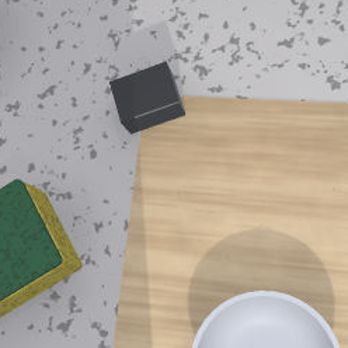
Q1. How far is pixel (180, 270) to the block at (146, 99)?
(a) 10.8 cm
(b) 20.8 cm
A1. (a)

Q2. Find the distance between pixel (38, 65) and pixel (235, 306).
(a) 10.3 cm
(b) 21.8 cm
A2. (b)

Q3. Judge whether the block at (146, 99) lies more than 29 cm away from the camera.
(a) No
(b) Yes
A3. (b)

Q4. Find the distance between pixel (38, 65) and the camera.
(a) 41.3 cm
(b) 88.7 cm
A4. (a)

